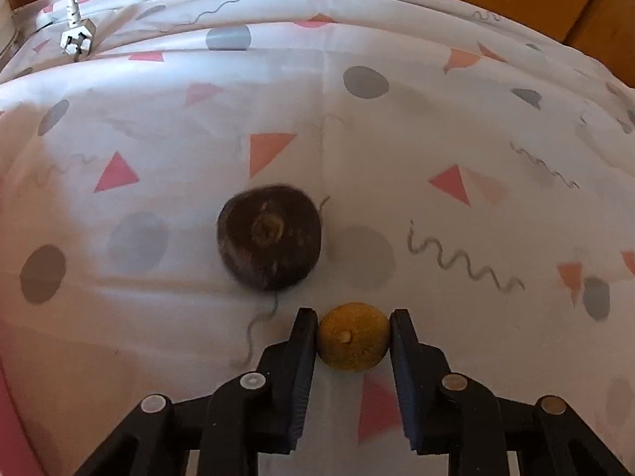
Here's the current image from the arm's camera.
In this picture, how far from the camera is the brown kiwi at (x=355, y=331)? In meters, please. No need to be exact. 0.11 m
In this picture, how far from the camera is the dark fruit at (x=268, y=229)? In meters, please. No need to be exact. 0.12 m
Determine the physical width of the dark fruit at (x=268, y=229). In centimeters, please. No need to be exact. 4 cm
